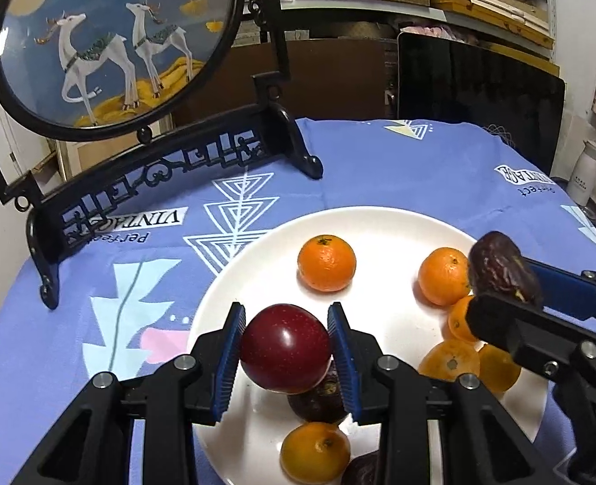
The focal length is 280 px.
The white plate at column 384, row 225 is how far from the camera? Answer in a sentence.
The depth is 24.3 centimetres.
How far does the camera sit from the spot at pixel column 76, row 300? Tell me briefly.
About 22.4 centimetres from the camera.
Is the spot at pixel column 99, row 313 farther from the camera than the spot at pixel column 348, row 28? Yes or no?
No.
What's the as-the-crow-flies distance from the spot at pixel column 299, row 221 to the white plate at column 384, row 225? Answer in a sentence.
My estimate is 7.7 centimetres.
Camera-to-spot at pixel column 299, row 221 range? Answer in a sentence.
The depth is 23.7 centimetres.
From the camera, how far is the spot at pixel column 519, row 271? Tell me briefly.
Approximately 7.9 centimetres.
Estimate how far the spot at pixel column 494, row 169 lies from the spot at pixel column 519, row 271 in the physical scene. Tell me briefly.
Best guess: 35.6 centimetres.
